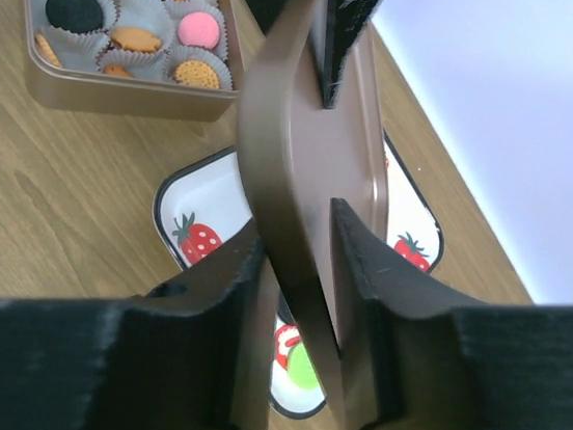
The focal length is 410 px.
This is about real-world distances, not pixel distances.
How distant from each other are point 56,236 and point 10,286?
4.8 cm

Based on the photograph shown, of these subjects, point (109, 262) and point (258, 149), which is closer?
point (258, 149)

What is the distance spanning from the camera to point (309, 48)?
131mm

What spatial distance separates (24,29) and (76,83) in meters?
0.097

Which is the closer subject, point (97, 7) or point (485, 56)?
point (97, 7)

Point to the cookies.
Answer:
(199, 29)

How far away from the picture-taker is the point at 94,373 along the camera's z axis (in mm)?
31

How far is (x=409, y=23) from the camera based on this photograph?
0.603 metres

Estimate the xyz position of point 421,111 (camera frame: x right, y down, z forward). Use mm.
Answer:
(226, -172, 664)

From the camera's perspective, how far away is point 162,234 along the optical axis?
378mm

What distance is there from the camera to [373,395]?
72 millimetres

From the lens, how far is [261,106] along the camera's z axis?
93 millimetres

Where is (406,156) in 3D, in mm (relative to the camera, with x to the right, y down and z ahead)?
(183, -89, 610)

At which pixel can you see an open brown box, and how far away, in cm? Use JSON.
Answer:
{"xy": [123, 96], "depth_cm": 37.6}

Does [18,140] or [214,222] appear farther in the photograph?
[214,222]

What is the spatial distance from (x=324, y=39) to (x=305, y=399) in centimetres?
35.1

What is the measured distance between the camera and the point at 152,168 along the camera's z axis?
0.403 meters

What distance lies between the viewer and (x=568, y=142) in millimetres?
534

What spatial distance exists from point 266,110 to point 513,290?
0.697 meters
